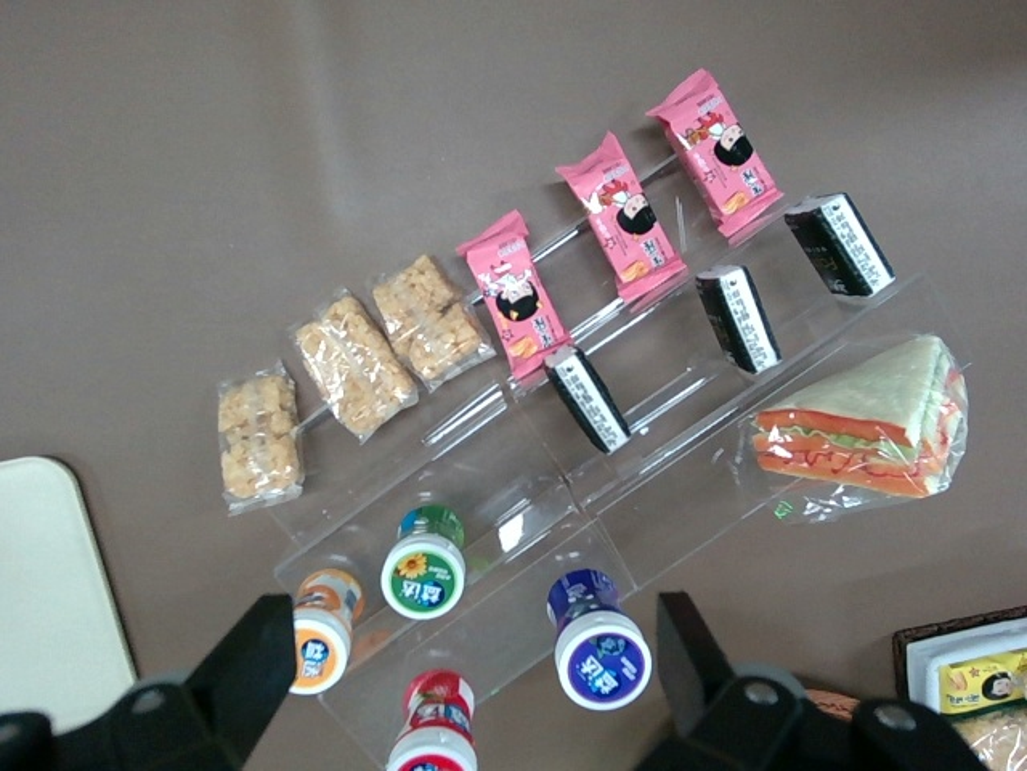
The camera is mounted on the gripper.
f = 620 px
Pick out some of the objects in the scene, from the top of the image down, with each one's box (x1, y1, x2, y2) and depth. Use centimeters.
pink snack packet: [647, 69, 781, 243], 48.1 cm
pink snack packet: [557, 133, 687, 302], 48.8 cm
clear acrylic display stand: [273, 157, 953, 765], 57.0 cm
black white wrapped snack: [785, 193, 895, 297], 42.0 cm
pink snack packet: [456, 210, 571, 379], 48.9 cm
black white wrapped snack: [696, 265, 781, 374], 42.1 cm
wrapped sandwich: [753, 336, 966, 498], 32.9 cm
black white wrapped snack: [544, 345, 631, 453], 42.5 cm
white plastic board: [0, 458, 135, 732], 57.1 cm
green white bottle: [380, 504, 465, 620], 40.7 cm
orange white bottle: [290, 569, 364, 696], 43.6 cm
blue white bottle: [547, 570, 652, 712], 35.5 cm
yellow snack packet: [937, 649, 1027, 715], 60.5 cm

